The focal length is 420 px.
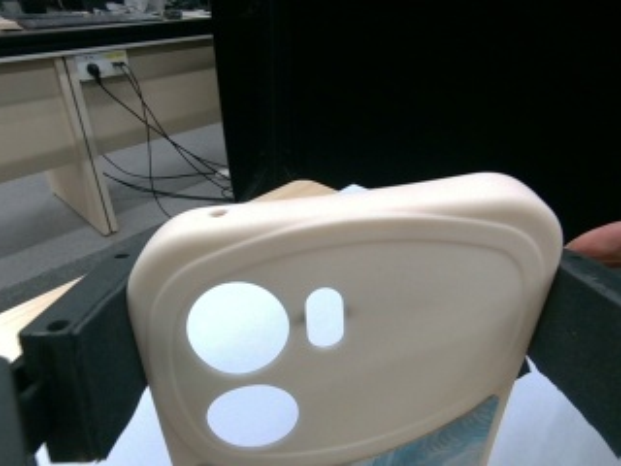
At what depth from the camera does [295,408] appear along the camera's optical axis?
0.088m

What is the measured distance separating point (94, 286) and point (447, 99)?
3.375 ft

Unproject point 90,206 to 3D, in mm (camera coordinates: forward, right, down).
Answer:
(1651, -870, -104)

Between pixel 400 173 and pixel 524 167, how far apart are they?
0.337 metres

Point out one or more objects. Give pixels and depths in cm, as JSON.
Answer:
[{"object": "phone case", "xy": [344, 329], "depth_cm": 8.1}]

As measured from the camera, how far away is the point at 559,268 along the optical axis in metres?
0.083

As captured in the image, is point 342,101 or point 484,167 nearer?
point 484,167

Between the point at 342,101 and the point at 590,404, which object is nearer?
the point at 590,404

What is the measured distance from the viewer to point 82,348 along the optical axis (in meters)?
0.063

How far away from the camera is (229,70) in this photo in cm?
126.2

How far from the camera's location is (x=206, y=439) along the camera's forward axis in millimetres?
87

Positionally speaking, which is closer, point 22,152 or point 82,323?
point 82,323

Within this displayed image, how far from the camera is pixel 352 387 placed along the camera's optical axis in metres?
0.086

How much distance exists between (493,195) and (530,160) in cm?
94.0

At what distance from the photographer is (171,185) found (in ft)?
6.599

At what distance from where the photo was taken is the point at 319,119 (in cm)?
131.2

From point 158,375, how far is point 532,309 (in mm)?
76

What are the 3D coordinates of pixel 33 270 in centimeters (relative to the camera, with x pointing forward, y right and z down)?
(148.4, -98.6, 13.5)
